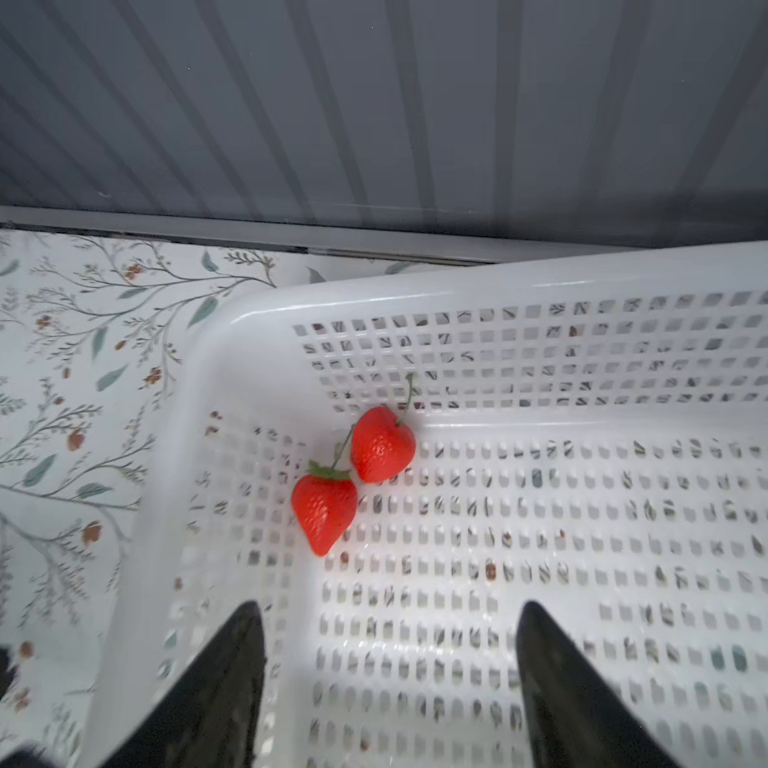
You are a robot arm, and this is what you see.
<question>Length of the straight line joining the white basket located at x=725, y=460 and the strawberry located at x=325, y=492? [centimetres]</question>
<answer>It comes to 21.9 centimetres.</answer>
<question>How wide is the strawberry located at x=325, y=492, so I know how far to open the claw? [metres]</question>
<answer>My estimate is 0.037 metres.</answer>
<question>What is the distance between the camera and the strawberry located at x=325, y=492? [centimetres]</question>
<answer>I'd say 23.9 centimetres.</answer>
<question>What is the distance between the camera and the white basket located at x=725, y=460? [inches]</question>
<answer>The camera is 9.3 inches from the white basket located at x=725, y=460.</answer>
